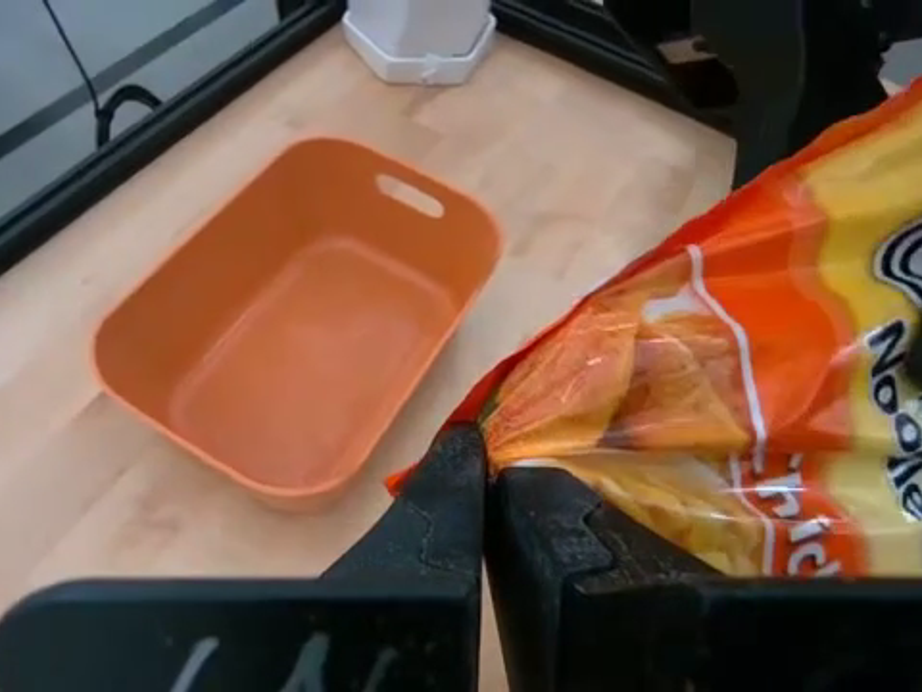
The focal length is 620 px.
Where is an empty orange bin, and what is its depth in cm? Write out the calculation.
Position in the image: (302, 316)
Endpoints: (192, 451), (394, 161)
Size in the image = sqrt((394 - 192)**2 + (451 - 161)**2) = 353 px
Real size ~ 20.4 cm
Depth = focal length * real size / size in the image = 620 * 20.4 / 353 = 35.8 cm
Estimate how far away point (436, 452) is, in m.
0.092
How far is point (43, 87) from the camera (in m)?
1.710
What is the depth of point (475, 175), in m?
0.480
